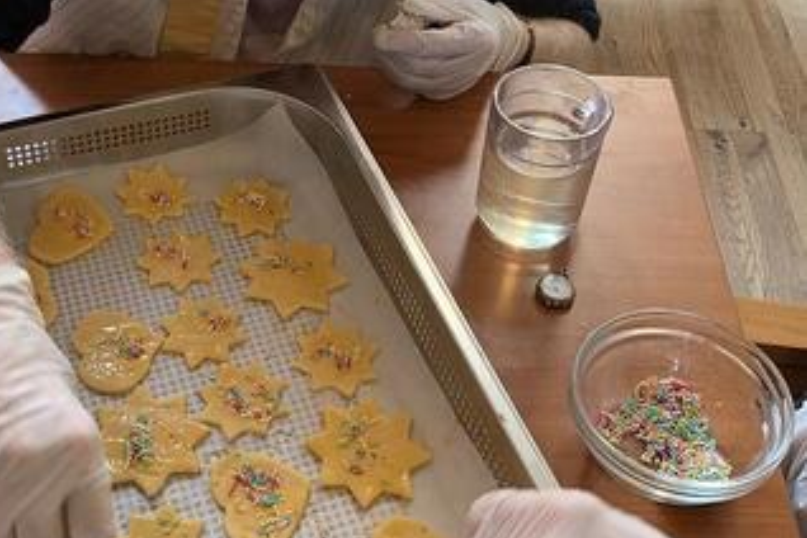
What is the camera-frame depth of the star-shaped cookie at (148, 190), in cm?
125.4
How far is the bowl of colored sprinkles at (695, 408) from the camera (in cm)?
104.8
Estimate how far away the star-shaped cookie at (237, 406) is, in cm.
110.6
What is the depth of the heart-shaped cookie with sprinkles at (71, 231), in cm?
121.7
